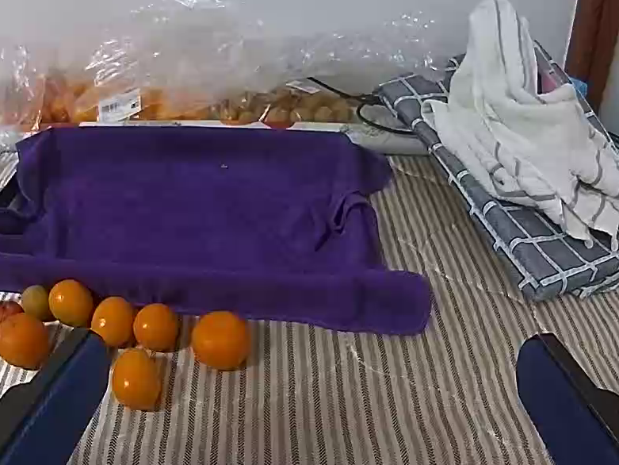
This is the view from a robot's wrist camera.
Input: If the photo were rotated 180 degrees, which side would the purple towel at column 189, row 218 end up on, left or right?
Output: right
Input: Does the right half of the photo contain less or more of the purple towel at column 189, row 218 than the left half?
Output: less
